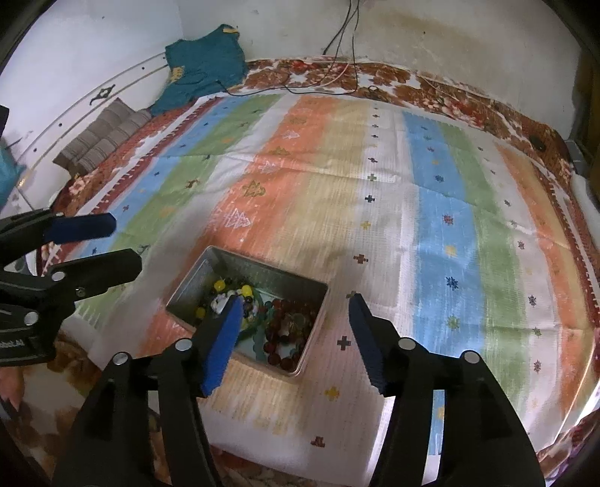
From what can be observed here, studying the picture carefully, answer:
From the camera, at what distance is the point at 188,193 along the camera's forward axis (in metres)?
0.382

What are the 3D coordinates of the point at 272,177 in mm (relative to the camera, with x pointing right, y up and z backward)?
(-47, 120, -395)

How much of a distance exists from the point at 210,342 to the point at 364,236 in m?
0.271

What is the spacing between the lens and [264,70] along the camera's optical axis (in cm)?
77.5

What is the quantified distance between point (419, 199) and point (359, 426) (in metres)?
0.341

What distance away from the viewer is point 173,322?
0.791 ft

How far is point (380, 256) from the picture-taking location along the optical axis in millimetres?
292

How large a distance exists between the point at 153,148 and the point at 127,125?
0.902 feet

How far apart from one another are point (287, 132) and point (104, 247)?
1.507ft

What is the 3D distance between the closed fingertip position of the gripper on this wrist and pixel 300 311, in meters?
0.120

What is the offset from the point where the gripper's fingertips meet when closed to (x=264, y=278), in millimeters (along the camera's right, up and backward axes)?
(-38, 1, -112)

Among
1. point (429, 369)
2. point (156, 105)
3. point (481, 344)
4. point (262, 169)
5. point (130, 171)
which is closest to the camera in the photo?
point (429, 369)

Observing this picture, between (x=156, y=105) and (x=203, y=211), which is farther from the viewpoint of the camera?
(x=156, y=105)

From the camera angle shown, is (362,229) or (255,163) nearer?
(362,229)

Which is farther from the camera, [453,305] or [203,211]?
[203,211]

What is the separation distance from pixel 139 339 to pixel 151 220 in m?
0.216

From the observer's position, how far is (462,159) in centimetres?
42.7

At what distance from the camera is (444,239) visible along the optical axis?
0.994 ft

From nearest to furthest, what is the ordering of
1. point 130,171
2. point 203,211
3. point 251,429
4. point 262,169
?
point 251,429
point 203,211
point 262,169
point 130,171

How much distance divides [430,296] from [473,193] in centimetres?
27.1

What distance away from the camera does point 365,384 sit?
0.191 meters

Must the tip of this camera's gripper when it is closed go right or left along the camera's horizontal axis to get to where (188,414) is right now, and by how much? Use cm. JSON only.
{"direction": "left", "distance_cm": 3.1}

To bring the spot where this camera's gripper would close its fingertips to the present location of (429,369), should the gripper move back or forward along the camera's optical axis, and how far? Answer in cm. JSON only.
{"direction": "back", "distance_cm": 7.1}

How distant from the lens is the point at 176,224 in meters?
0.336

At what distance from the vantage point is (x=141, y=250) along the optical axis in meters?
0.308

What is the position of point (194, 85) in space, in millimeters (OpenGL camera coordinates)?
(-422, 641, -693)

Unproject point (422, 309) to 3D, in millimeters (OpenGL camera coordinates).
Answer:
(148, -78, -242)
